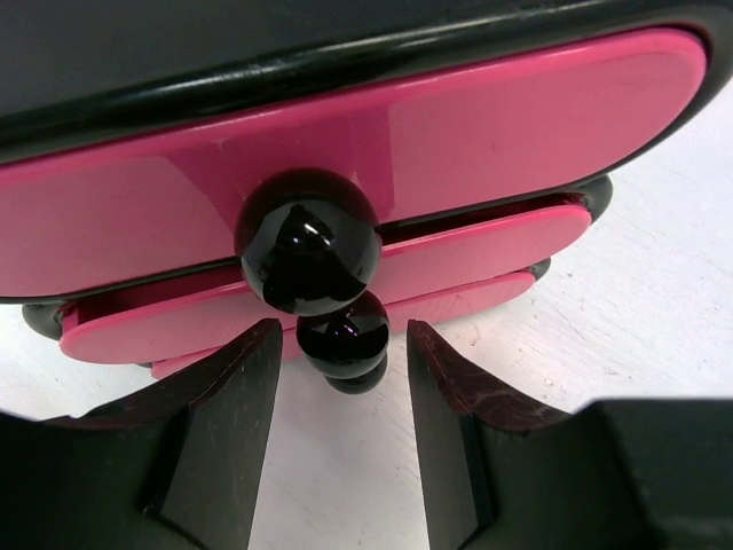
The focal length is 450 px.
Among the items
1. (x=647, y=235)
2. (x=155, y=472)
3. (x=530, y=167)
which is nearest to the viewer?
(x=155, y=472)

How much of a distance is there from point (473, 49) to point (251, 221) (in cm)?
5.1

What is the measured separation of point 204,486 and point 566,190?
120 millimetres

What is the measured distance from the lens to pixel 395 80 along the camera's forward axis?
80mm

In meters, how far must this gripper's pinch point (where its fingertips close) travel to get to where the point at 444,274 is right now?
0.042

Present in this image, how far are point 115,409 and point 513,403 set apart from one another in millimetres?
69

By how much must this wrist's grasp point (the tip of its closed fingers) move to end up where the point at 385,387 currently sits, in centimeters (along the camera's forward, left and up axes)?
(8.1, -1.9, -3.9)

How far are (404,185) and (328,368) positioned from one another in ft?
0.224

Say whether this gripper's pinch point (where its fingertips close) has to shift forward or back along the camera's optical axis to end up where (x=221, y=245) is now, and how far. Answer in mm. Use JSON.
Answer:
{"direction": "back", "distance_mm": 35}

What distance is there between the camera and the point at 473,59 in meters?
0.078

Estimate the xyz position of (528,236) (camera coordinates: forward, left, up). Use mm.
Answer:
(148, -56, 14)

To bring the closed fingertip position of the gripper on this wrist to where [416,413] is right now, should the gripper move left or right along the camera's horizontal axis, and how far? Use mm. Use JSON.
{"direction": "right", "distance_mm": 21}

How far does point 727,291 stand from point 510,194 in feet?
0.659

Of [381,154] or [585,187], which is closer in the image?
[381,154]

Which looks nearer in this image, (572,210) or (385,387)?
(572,210)

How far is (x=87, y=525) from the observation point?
0.172 feet

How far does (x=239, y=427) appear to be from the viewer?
0.337ft

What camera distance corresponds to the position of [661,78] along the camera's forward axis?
3.54 inches

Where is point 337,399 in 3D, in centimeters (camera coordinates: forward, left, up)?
(23.0, 1.1, -6.1)

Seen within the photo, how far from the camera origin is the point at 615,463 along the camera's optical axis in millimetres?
34

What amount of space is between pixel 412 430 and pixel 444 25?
0.190 m

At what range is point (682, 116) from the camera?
10.3cm

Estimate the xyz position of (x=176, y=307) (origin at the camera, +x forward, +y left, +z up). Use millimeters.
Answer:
(133, 54, -8)

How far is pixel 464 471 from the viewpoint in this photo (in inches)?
2.64

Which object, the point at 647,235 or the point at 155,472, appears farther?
the point at 647,235

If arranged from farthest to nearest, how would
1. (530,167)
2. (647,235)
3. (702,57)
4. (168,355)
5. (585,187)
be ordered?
(647,235) > (168,355) > (585,187) > (530,167) > (702,57)

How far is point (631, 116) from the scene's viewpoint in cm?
9.9
